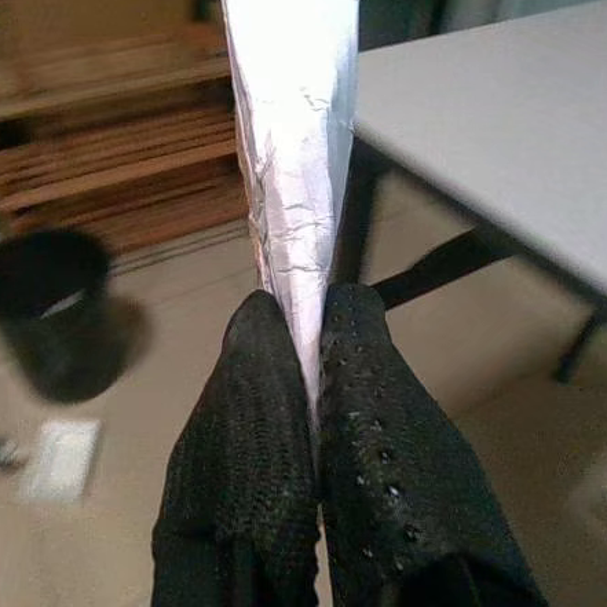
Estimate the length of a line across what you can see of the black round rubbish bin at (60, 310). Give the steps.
True size ≈ 18.1 cm
Edges: (10, 344), (104, 282)
Size in the image = sqrt((104 - 10)^2 + (344 - 282)^2) = 113 px
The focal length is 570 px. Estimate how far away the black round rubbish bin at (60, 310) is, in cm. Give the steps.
Depth = focal length * true size / size in the image = 570 * 18.1 / 113 = 91.3 cm
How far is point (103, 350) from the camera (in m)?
1.018
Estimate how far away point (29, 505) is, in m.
0.901
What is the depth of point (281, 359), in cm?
7.2
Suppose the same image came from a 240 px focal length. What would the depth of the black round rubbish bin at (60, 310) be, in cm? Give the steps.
Depth = focal length * true size / size in the image = 240 * 18.1 / 113 = 38.4 cm
